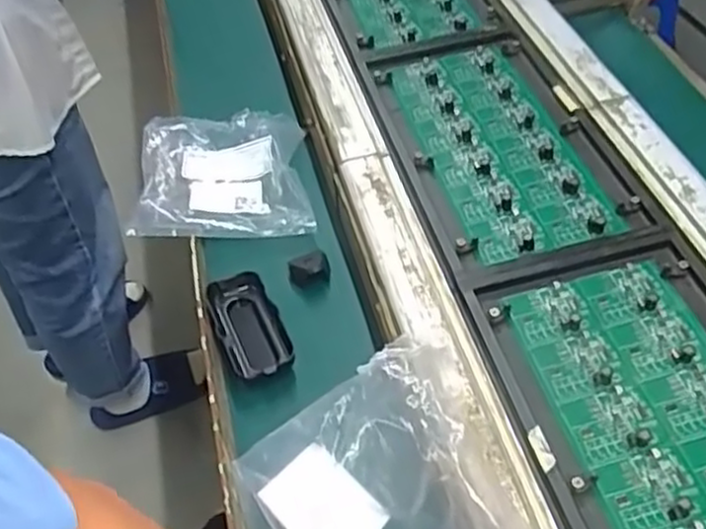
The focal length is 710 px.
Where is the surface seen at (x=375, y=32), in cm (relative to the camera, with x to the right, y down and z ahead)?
(2.6, -26.6, 81.3)

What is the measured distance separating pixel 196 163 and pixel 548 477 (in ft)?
1.54

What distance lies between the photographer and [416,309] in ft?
1.80

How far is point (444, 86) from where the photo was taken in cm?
75.0

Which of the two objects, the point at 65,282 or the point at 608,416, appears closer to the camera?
the point at 608,416

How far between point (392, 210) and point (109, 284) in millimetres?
627

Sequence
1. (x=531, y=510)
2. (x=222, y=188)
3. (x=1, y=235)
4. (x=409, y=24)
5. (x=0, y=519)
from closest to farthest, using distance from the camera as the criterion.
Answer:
(x=0, y=519)
(x=531, y=510)
(x=222, y=188)
(x=409, y=24)
(x=1, y=235)

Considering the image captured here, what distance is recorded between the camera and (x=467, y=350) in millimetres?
528

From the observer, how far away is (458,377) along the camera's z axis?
19.53 inches

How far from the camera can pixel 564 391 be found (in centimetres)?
50.9

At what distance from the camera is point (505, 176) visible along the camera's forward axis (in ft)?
2.15

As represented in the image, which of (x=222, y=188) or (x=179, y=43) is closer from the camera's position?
(x=222, y=188)

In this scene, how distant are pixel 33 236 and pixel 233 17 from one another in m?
0.52

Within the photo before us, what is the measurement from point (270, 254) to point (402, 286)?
0.539 ft

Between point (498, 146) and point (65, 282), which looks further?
point (65, 282)

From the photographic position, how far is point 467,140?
0.69 m

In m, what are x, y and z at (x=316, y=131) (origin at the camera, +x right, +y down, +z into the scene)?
(-0.038, -0.138, 0.738)

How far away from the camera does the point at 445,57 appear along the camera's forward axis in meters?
0.78

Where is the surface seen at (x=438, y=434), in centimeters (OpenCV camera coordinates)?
(5.3, 10.5, 43.6)

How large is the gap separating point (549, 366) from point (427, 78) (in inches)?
14.39

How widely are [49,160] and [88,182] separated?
0.12 metres

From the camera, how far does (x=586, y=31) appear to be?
958 millimetres

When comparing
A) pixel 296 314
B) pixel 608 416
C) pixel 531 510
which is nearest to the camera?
pixel 531 510
